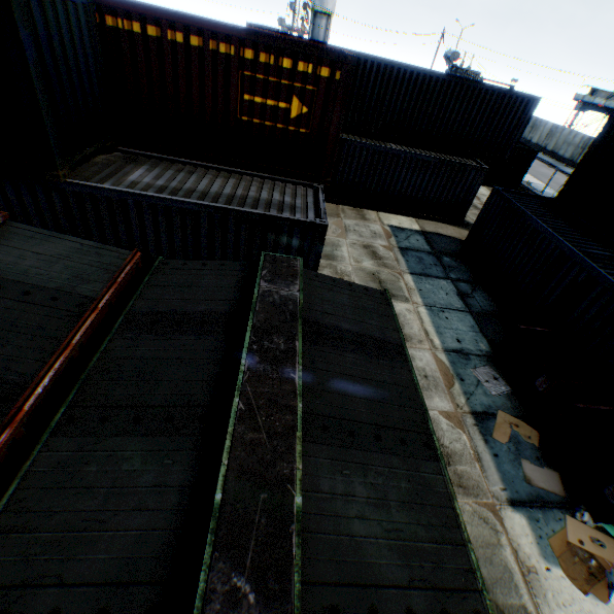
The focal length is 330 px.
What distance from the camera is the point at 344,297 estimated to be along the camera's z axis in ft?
14.3

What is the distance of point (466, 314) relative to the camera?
1097 centimetres

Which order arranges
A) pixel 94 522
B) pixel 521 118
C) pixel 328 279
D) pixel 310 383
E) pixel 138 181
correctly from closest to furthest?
pixel 94 522 → pixel 310 383 → pixel 328 279 → pixel 138 181 → pixel 521 118

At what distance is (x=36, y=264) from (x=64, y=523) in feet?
9.65

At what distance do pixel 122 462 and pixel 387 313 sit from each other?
330cm

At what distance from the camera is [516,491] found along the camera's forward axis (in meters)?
6.52

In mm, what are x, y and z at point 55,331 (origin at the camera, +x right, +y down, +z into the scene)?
(-2431, 234, 3275)

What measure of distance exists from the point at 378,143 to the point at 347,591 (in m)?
16.7

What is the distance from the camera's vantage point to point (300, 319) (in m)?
3.49

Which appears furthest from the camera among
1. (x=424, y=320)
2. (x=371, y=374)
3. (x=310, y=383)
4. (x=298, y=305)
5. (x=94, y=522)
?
(x=424, y=320)

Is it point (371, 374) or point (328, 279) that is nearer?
point (371, 374)

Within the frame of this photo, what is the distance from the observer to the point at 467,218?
59.5ft

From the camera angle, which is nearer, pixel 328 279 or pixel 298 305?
pixel 298 305

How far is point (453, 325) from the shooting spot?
10403 mm

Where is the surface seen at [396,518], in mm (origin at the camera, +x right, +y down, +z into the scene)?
(664, 1559, 2423)

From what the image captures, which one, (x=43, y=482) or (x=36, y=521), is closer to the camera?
(x=36, y=521)

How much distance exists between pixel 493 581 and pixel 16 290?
7823 mm

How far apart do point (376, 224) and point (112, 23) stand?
37.1 ft

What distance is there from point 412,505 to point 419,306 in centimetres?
897

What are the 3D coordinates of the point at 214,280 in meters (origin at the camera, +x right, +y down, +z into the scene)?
(-1.13, -0.33, 4.14)

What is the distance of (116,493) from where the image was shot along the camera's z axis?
225 cm

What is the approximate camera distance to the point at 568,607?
205 inches

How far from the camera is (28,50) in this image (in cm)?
545
